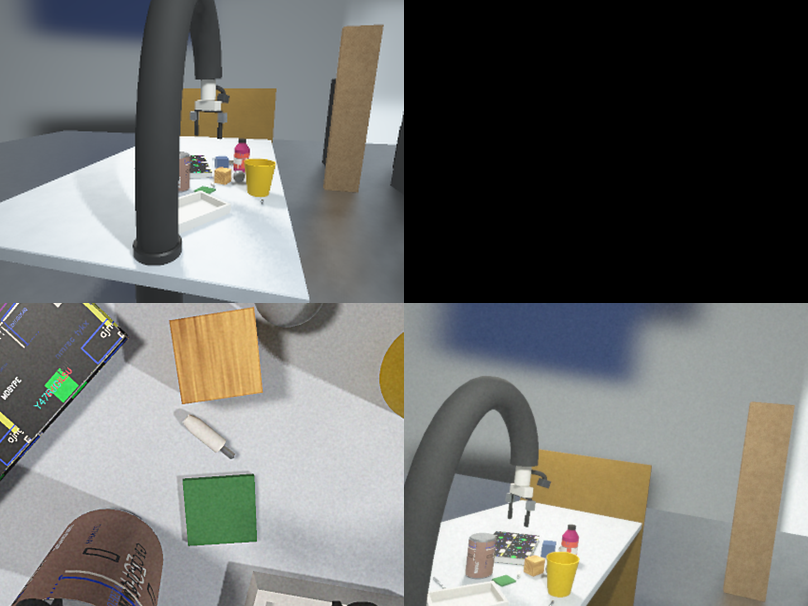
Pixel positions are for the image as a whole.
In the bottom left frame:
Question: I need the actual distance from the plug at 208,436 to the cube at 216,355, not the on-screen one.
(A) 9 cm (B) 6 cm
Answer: B

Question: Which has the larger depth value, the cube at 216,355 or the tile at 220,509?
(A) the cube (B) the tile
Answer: B

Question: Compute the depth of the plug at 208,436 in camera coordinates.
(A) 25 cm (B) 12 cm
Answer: A

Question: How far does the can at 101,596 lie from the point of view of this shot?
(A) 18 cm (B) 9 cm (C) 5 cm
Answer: A

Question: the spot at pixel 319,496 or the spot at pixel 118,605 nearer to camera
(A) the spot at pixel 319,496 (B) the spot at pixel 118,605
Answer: B

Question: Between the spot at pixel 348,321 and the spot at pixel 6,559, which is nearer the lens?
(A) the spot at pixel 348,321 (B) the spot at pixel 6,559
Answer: A

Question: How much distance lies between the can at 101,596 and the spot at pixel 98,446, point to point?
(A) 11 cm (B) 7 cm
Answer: A

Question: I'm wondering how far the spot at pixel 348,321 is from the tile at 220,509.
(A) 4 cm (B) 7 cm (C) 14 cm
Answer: C

